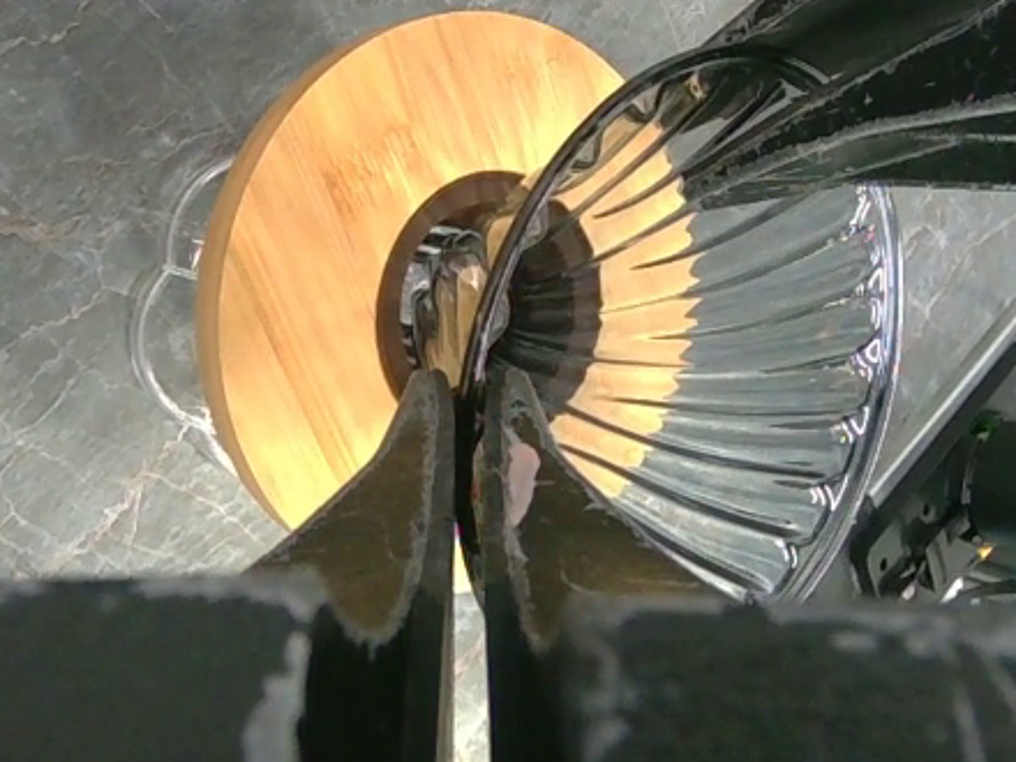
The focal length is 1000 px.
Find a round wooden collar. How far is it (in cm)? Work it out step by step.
Pixel: (430, 114)
Opposite edges: (218, 435), (498, 14)
Size in pixels = √((498 - 218)² + (435 - 14)²) = 506 px
True size ≈ 9.8 cm
Depth = focal length × true size / size in pixels = 1000 × 9.8 / 506 = 19.4 cm
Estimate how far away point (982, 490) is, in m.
0.489
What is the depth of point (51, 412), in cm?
24.7
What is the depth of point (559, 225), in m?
0.202
